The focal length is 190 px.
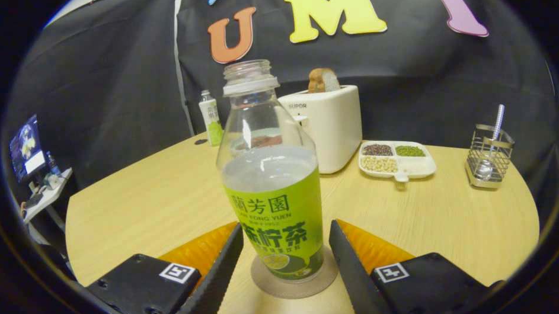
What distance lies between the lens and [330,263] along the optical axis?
0.17m

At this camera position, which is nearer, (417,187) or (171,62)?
(417,187)

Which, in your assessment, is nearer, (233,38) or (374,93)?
(374,93)

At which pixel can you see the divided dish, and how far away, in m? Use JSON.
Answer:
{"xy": [398, 166], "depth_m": 0.293}

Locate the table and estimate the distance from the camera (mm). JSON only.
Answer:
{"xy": [153, 210], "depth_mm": 301}

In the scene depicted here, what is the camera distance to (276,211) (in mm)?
102

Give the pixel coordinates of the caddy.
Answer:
[488, 156]

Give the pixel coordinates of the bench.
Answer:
(467,215)

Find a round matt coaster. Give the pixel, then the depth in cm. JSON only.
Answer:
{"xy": [293, 282], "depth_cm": 14.6}

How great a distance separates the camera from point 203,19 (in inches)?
27.19

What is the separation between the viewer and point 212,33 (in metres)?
0.71

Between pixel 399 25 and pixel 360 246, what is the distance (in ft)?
2.04

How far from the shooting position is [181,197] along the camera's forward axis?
352 millimetres

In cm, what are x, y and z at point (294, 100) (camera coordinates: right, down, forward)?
(2.6, -11.1, 31.3)

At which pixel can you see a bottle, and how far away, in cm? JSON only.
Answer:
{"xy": [273, 192], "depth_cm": 9.7}

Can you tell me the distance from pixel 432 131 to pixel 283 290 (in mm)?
580

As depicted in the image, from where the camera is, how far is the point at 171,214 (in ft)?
0.97

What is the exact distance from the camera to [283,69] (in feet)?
2.00

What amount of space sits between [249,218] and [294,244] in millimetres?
38

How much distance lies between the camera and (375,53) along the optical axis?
1.382 feet

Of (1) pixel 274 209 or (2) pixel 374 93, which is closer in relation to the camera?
(1) pixel 274 209

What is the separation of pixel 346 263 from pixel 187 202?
0.33 m

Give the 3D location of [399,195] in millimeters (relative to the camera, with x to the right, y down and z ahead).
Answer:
(186, 71, 248)
